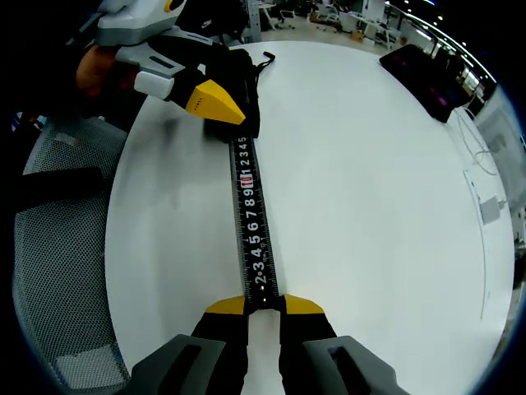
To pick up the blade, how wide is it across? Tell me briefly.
Maybe 0.020m.
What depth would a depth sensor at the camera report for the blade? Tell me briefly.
Around 0.126m.
